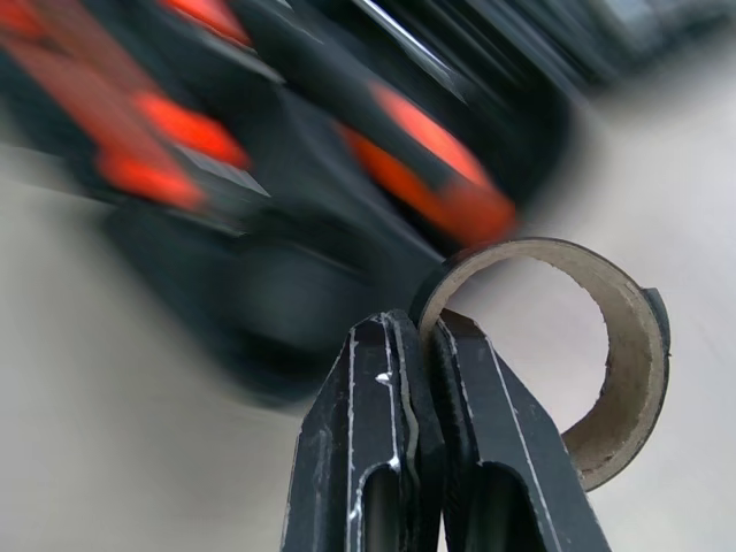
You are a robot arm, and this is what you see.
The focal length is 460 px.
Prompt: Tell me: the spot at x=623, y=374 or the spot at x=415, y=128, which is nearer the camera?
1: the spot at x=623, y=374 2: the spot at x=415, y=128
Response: 1

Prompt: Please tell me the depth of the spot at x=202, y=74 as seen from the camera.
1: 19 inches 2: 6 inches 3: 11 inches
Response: 2

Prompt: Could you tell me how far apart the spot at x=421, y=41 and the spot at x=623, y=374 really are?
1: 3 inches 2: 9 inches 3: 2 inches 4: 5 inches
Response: 4

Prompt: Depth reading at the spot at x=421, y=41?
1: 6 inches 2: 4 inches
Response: 1

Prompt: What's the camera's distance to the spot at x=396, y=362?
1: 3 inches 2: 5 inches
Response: 1

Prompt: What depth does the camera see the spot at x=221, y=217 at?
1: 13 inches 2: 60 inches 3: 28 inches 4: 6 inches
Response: 4

